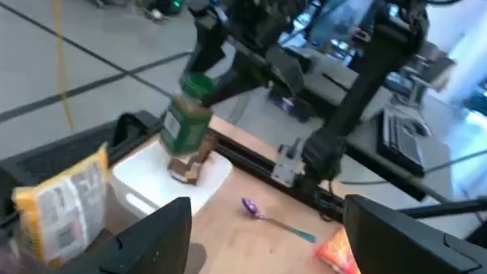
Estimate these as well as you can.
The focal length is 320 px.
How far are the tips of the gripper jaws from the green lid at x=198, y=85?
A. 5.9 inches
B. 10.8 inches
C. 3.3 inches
B
